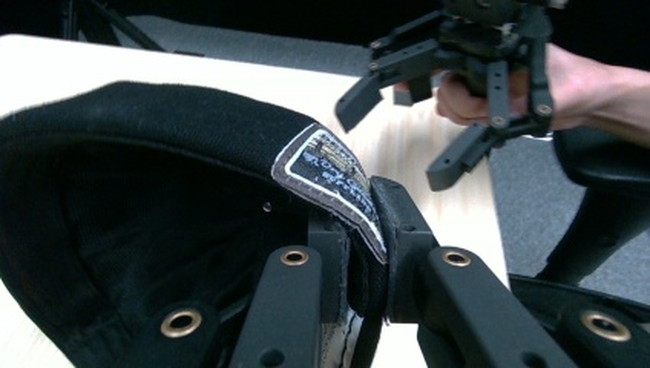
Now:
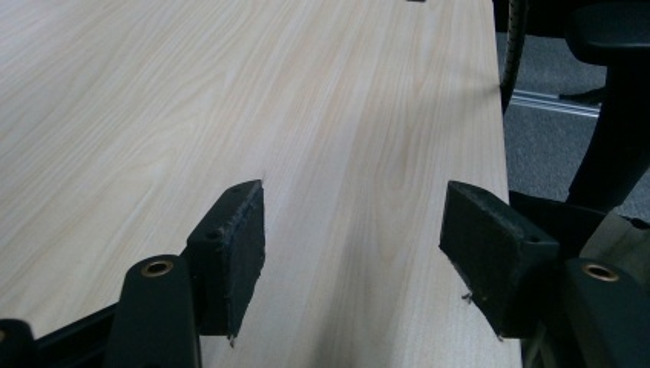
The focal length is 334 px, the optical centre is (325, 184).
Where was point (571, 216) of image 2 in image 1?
[553, 303]
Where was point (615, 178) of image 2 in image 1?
[590, 260]
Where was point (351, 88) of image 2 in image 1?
hidden
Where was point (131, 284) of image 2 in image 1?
on the gripper
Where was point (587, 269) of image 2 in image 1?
on the gripper
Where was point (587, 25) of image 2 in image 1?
[572, 148]
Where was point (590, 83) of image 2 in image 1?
hidden
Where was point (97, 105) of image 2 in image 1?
hidden
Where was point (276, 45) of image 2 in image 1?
hidden
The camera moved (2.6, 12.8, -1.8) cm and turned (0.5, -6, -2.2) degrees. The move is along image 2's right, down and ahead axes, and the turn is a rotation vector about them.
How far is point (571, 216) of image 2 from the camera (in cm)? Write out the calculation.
Match in image 1: (553, 303)
Lens distortion: small
With the camera's turn undone = (553, 303) rotated by (-0.5, 6, 2.2) degrees = (604, 326)
Disparity in y = 326 - 216 = 110 px
Pixels from centre = 326 - 184 = 142 px
Depth = (focal length * move down - pixels from centre * move ahead) / disparity = (334 * 12.8 - 142 * (-1.8)) / 110 = (4275.2 - (-255.6)) / 110 = 4530.8 / 110 = 41.2 cm
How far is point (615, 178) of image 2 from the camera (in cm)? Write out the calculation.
Match in image 1: (590, 260)
Lens distortion: small
With the camera's turn undone = (590, 260) rotated by (-0.5, 6, 2.2) degrees = (649, 282)
Disparity in y = 282 - 178 = 104 px
Pixels from centre = 282 - 184 = 98 px
Depth = (focal length * move down - pixels from centre * move ahead) / disparity = (334 * 12.8 - 98 * (-1.8)) / 104 = (4275.2 - (-176.4)) / 104 = 4451.6 / 104 = 42.8 cm
